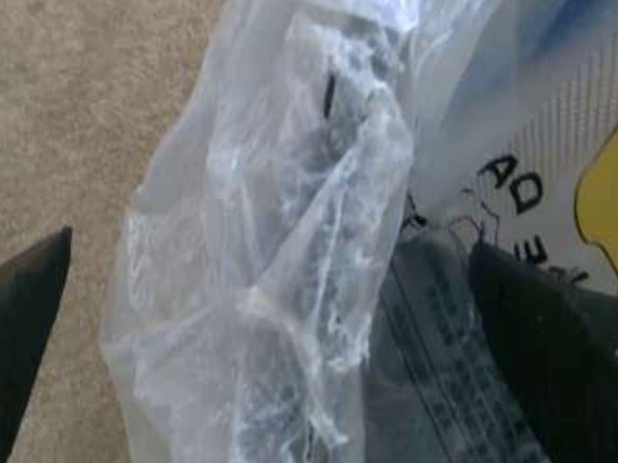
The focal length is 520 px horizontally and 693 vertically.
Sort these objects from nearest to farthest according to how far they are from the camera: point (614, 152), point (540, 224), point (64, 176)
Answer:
point (614, 152) < point (540, 224) < point (64, 176)

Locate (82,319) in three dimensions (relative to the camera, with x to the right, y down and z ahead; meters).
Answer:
(-0.140, 0.041, 0.300)

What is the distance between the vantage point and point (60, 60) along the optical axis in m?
0.328

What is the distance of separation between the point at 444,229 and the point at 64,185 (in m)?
0.235

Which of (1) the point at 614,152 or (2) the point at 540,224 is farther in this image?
(2) the point at 540,224

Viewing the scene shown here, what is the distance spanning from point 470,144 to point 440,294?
0.102 metres

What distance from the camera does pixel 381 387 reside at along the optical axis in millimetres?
331

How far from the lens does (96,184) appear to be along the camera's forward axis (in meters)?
0.318

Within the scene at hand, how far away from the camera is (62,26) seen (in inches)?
13.09

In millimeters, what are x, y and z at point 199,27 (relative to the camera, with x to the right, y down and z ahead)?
(-77, -107, 356)

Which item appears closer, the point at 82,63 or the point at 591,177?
the point at 591,177

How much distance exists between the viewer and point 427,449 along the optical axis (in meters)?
0.328

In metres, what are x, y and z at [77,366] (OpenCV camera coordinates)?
(-0.141, 0.062, 0.294)

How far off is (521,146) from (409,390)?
142 mm

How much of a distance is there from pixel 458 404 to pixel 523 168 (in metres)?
0.131

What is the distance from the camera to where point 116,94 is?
1.092ft

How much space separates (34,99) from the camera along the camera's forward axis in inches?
12.53

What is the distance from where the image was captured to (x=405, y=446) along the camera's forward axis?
32.8cm

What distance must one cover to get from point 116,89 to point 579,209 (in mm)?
270

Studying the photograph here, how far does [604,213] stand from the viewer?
23.7 cm

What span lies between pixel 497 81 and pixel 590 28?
33mm

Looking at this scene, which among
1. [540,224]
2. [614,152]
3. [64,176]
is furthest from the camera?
[64,176]
